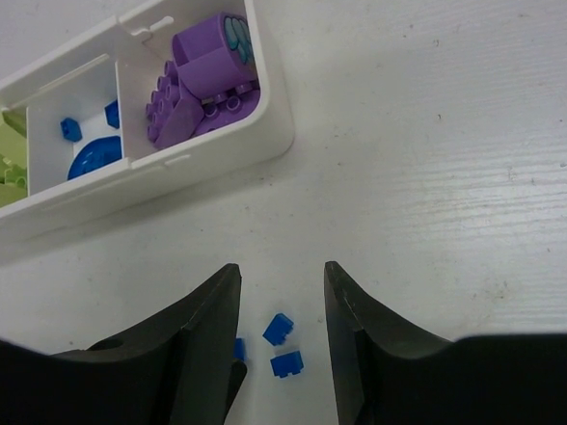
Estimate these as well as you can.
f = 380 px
Camera distance of the tray @ (274,122)?
A. 12 cm
B. 20 cm
B
What's the depth of the spot at pixel (139,42) in this frame?
A. 39 cm
B. 15 cm
C. 24 cm
C
Depth check: is the spot at pixel (391,139) in front of the spot at pixel (217,296) from the camera's point of view?
A. No
B. Yes
A
